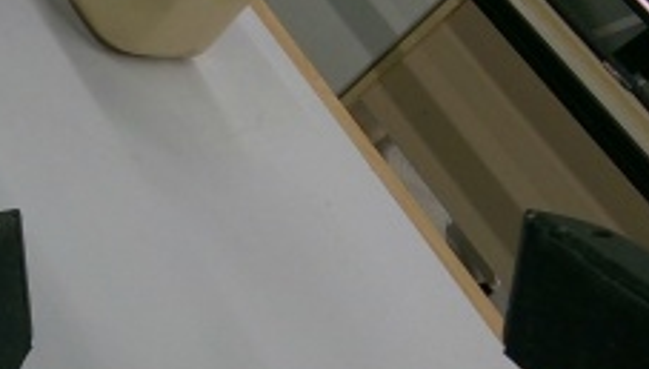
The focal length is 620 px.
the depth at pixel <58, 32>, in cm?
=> 27 cm.
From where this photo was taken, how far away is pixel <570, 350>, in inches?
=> The depth is 4 in.
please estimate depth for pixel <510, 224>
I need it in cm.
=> Approximately 146 cm.
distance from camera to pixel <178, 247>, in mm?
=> About 238 mm from the camera.
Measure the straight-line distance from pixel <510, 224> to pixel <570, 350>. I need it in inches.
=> It comes to 56 in.
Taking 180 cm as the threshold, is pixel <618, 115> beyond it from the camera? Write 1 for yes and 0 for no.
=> 0
